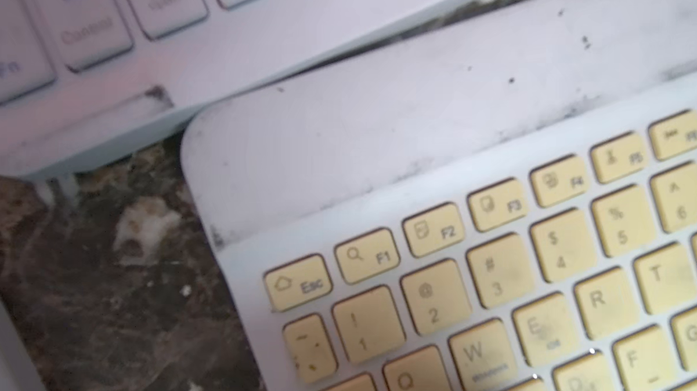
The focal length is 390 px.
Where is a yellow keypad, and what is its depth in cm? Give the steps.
Pixel: (561, 237)
Edges: (554, 216), (574, 274)
Apparent size = sqrt((574 - 554)**2 + (274 - 216)**2) = 61 px
Physical size ~ 1.4 cm
Depth = focal length * physical size / apparent size = 390 * 1.4 / 61 = 9.0 cm
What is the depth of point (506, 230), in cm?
9.2
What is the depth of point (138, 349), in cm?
9.2
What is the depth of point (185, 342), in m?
0.093
